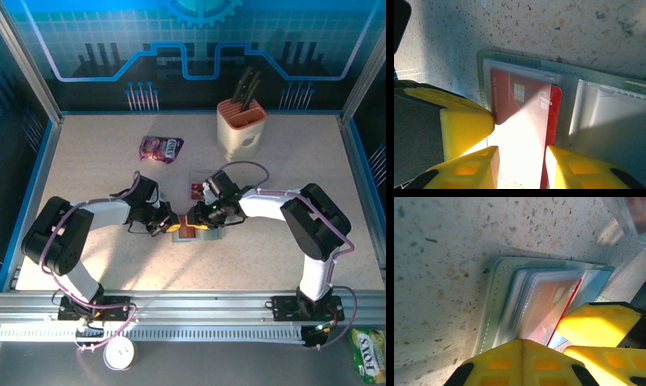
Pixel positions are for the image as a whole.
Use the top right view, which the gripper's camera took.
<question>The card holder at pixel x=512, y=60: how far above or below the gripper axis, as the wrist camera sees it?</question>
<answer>48 millimeters up</answer>
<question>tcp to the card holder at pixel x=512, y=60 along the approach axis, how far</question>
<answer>36 millimeters</answer>
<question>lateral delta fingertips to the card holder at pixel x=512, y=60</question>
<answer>7 millimeters to the left</answer>
